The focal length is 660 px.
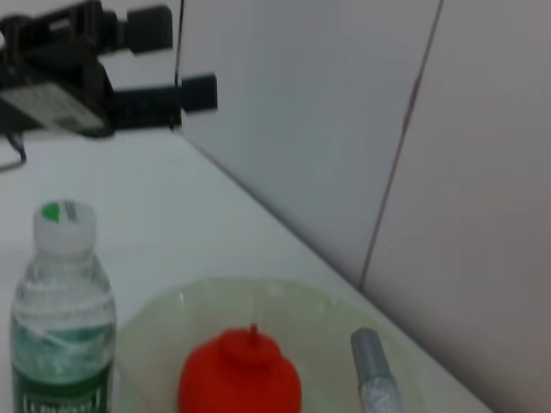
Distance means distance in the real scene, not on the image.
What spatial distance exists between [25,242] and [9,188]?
0.114 meters

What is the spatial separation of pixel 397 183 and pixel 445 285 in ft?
0.330

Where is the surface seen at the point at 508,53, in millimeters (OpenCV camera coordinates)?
(171, -113, 500)

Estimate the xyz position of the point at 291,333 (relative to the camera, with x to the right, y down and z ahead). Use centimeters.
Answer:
(1.3, 10.3, 53.4)

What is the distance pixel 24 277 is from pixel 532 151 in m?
0.360

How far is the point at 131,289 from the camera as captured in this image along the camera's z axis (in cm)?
59.4

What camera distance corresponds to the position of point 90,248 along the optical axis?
35.7 cm

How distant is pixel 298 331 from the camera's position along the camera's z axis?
534mm

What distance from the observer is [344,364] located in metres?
0.510

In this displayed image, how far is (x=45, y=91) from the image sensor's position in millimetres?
314

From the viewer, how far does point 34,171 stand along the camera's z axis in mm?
762

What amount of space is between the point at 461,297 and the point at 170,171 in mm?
402

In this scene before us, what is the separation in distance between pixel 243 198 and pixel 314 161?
0.123 meters

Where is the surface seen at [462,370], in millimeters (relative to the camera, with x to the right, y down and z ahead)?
(160, 141, 572)

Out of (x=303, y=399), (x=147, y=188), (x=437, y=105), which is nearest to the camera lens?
(x=303, y=399)

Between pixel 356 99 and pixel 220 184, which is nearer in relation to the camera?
pixel 356 99

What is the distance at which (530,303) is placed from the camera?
0.511 m

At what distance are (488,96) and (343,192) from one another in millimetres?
189

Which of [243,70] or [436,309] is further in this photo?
[243,70]

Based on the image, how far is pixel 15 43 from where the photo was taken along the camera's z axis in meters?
0.301

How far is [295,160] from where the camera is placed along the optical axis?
2.371 ft

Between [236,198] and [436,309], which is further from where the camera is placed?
[236,198]

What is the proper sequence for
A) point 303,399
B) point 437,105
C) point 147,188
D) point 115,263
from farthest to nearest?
point 147,188
point 115,263
point 437,105
point 303,399
